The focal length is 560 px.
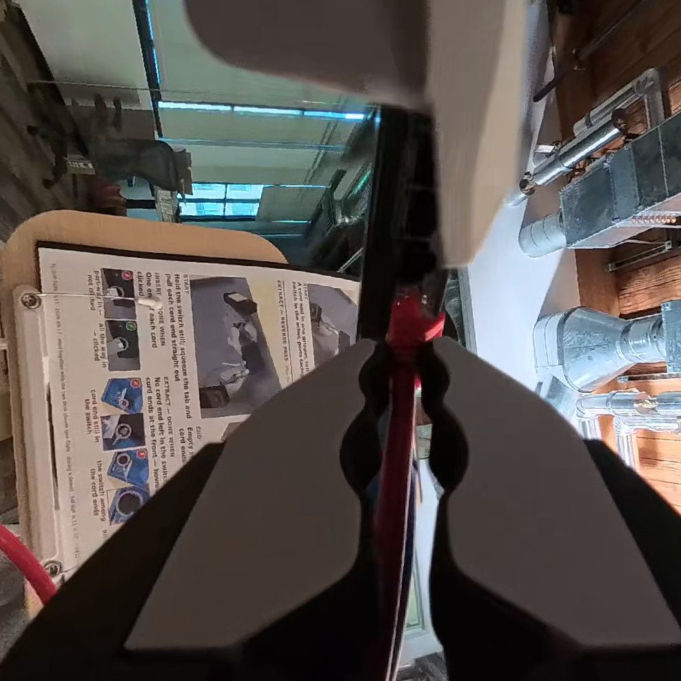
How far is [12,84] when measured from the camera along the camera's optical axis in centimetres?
399.0

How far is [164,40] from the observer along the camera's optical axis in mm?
4669

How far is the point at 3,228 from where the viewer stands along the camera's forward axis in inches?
134.81

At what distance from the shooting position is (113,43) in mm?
4559

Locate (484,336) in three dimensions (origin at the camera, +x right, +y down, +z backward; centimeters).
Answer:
(85.1, -1.0, -312.7)

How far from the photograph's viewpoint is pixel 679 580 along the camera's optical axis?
0.064 metres

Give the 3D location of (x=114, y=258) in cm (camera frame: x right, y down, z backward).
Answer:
(-17.5, -6.3, -48.1)

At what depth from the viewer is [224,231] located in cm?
54.0

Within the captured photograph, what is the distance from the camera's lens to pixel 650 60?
3037mm

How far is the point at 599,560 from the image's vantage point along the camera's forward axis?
68 mm

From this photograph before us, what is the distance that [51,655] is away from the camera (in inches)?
2.59
